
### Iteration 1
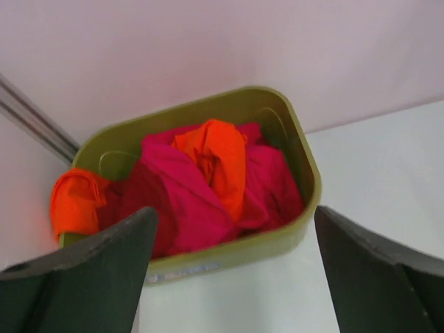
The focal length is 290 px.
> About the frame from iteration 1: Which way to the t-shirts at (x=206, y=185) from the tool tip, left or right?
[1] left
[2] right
[1] left

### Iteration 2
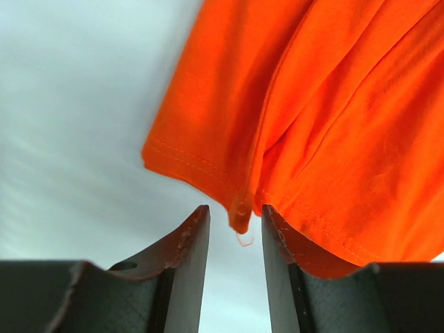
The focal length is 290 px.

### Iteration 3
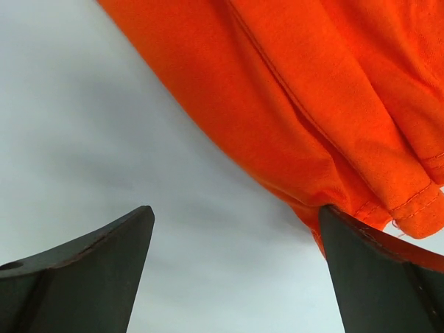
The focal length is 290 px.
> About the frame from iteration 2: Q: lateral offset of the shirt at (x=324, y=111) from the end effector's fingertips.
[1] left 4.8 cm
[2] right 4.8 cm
[2] right 4.8 cm
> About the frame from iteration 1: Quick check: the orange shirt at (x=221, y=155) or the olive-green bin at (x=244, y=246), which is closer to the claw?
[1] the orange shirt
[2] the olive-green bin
[2] the olive-green bin
